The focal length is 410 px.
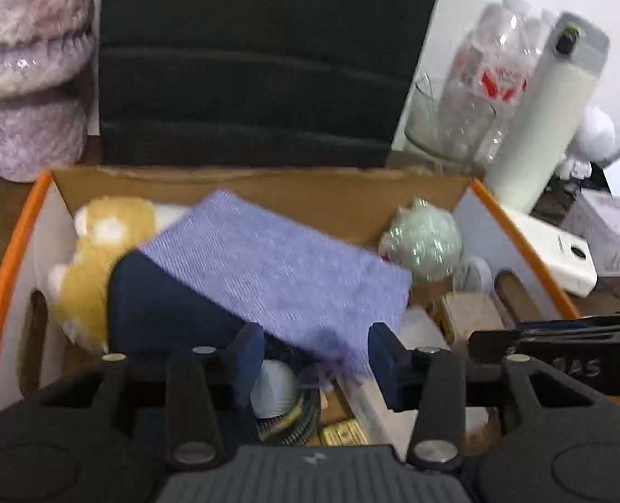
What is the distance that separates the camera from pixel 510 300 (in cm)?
28.1

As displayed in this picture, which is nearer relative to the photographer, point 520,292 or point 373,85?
point 520,292

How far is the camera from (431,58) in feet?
1.372

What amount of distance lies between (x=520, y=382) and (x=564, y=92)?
33.5cm

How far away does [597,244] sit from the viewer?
0.359 meters

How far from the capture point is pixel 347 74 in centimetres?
30.6

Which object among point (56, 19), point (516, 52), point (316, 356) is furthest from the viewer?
point (516, 52)

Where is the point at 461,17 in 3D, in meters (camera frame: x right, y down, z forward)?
(0.167, -0.258, 0.382)

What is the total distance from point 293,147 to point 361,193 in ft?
0.268

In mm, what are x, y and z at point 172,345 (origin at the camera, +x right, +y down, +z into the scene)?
(-62, 43, 176)

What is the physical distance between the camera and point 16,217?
28.7 cm

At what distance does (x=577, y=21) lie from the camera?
0.263m

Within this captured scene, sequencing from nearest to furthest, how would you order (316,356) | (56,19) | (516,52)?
(316,356) → (56,19) → (516,52)

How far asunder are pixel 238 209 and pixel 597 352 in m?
0.219

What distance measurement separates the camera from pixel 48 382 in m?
0.182

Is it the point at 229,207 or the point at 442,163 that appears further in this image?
the point at 442,163

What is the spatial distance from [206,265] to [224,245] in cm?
2.2

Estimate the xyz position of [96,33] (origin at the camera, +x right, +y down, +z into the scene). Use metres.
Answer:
(-0.188, -0.187, 0.288)

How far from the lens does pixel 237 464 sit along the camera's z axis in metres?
0.059

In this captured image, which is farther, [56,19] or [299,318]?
[56,19]

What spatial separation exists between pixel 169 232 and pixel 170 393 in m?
0.152

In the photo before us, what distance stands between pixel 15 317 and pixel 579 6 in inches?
24.76

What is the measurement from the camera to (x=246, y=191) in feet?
0.920
